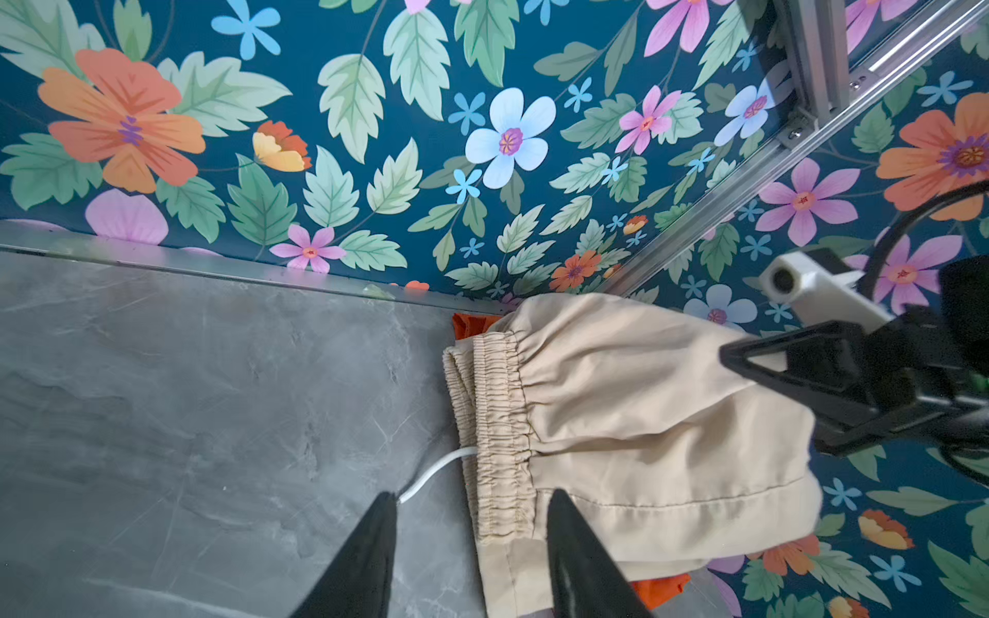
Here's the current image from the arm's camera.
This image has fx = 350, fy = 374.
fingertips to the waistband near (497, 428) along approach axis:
13.8 cm
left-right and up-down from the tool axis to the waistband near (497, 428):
2.0 cm right, 10.5 cm down
